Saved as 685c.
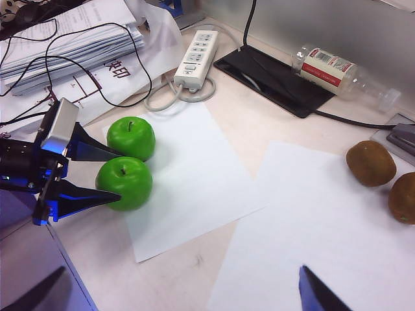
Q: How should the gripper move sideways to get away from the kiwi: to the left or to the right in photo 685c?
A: left
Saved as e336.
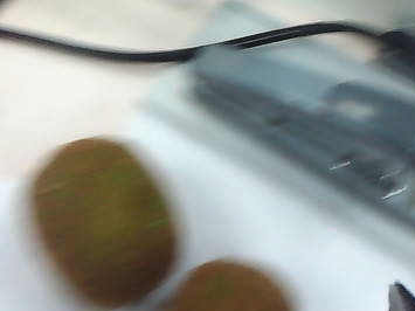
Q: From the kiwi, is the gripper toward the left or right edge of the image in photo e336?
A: right
